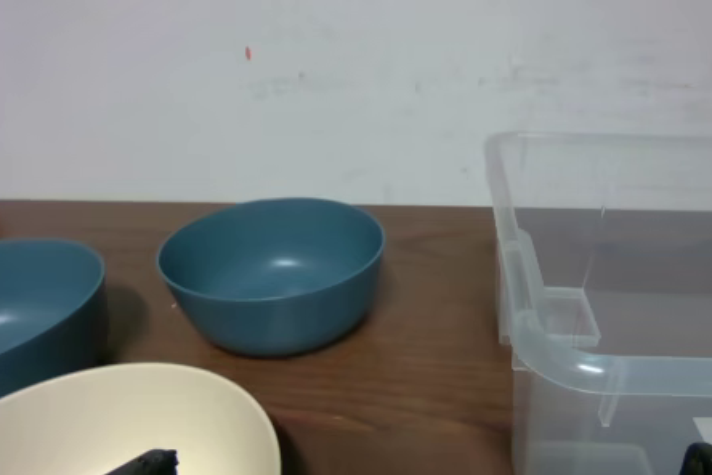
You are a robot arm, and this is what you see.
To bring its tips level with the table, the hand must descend 162 millimetres.
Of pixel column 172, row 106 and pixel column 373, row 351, pixel column 373, row 351 is lower.
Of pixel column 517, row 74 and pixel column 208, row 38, pixel column 208, row 38 is higher.
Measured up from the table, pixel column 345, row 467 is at 0 millimetres.
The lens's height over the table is 242 millimetres.
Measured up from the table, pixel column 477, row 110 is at 109 millimetres.
